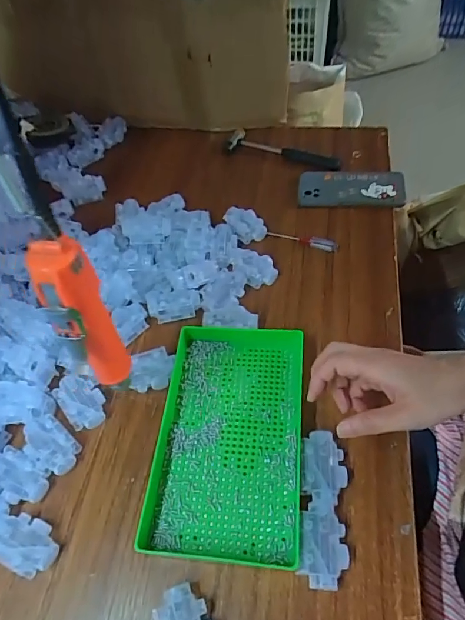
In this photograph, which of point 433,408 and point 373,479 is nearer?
point 433,408

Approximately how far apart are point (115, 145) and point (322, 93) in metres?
0.403

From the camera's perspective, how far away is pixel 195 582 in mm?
403

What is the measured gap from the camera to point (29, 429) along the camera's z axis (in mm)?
472

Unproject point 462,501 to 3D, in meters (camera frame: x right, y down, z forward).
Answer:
(0.260, 0.217, 0.485)

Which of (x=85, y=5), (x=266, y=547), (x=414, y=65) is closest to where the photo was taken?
(x=266, y=547)

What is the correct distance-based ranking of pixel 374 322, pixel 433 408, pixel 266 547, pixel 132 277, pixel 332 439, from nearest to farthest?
pixel 433 408
pixel 266 547
pixel 332 439
pixel 374 322
pixel 132 277

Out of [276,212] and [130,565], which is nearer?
[130,565]

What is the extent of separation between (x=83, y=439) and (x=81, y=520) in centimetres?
8.8

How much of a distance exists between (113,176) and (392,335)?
573mm

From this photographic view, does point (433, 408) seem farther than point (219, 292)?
No

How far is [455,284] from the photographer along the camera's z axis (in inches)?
44.57

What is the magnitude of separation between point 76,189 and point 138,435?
0.428 m

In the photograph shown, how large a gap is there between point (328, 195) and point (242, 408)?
361 millimetres

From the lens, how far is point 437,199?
0.793 metres

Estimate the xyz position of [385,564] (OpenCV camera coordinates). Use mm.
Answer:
(140, 232, 391)

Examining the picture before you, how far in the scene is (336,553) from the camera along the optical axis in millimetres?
387

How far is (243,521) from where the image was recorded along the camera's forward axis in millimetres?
414

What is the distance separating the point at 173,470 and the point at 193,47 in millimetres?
687

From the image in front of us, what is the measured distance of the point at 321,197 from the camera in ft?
2.148

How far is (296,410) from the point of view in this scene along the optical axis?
0.467 meters

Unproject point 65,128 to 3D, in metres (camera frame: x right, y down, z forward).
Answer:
(-0.301, -0.326, 0.770)

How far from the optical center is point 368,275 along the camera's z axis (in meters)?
0.577
